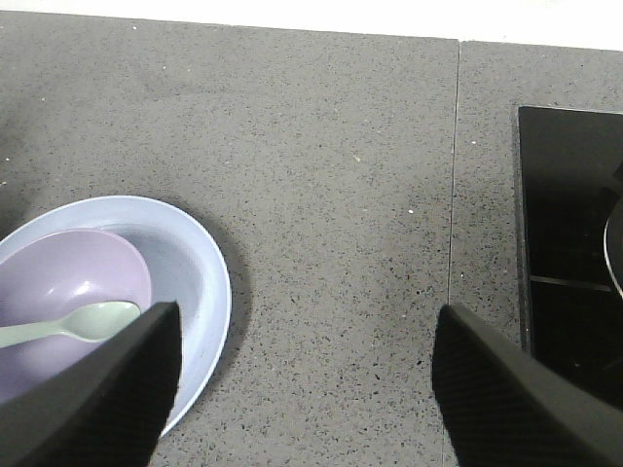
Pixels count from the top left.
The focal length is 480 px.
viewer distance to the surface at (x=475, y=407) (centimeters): 10
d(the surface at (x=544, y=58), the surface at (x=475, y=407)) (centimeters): 54
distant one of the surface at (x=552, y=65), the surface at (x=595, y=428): surface at (x=552, y=65)
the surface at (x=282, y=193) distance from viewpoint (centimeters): 45
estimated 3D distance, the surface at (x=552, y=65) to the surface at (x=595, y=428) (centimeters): 55
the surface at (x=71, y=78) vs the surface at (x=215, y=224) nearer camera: surface at (x=215, y=224)
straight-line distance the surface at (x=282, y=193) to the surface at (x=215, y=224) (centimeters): 7
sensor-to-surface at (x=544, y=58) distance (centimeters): 54
